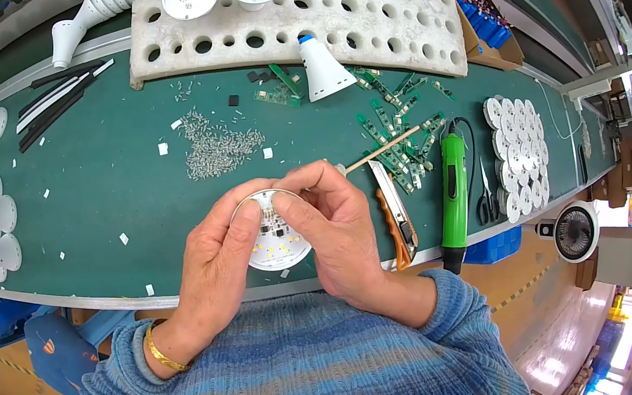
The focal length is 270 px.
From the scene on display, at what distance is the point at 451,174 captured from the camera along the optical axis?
0.38m

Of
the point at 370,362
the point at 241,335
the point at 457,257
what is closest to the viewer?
the point at 370,362

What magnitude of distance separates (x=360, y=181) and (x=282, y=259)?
19.7cm

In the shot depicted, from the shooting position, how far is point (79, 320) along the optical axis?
0.86 m

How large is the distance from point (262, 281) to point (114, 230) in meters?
0.22

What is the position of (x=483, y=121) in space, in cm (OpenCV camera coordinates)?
(36.0, -15.5, 46.1)

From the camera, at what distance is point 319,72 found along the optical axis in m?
0.30

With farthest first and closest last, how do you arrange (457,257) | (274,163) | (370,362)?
(457,257)
(274,163)
(370,362)

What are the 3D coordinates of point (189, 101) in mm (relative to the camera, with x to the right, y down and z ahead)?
(-167, -130, 309)

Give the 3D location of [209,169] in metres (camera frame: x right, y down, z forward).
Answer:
(-0.134, -0.036, 0.314)

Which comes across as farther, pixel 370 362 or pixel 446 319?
pixel 446 319

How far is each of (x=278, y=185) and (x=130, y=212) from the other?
0.23 m

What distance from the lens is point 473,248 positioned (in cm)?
90.5

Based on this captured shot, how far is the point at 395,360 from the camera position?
0.18 m

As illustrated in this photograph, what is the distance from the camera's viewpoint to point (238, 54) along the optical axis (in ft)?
0.97

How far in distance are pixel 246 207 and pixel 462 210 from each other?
349mm

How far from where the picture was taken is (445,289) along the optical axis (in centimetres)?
25.9

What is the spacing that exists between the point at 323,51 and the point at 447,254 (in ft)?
1.16

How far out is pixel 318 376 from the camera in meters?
0.17

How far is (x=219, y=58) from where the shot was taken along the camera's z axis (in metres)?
0.29

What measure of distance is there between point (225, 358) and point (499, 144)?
0.55 m

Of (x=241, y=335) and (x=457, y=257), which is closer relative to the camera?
(x=241, y=335)

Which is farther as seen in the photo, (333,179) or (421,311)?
(421,311)
